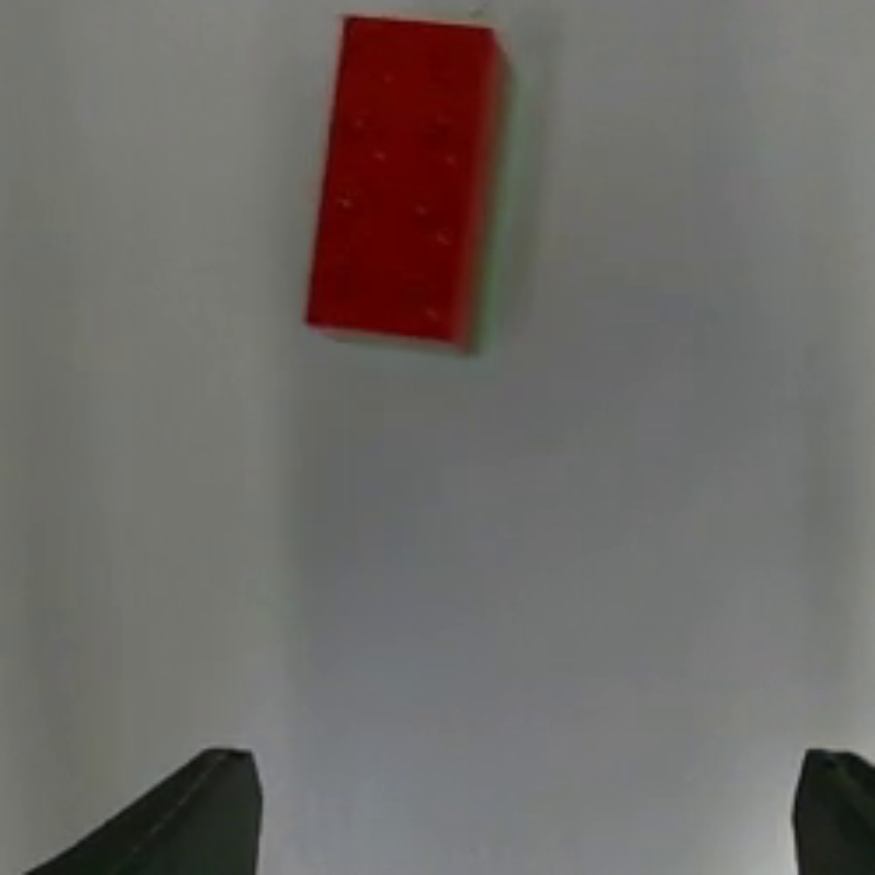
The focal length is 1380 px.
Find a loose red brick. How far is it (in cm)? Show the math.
Pixel: (407, 176)
Endpoints: (392, 336), (431, 23)
Size in the image = √((431 − 392)² + (336 − 23)²) = 315 px
Actual size ≈ 6.4 cm
Distance = focal length × actual size ÷ size in the image = 1380 × 6.4 ÷ 315 = 28.0 cm
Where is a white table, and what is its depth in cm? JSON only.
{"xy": [561, 533], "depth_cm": 30.4}
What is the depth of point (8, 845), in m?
0.32
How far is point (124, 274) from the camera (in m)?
0.32
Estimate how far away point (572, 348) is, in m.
0.30
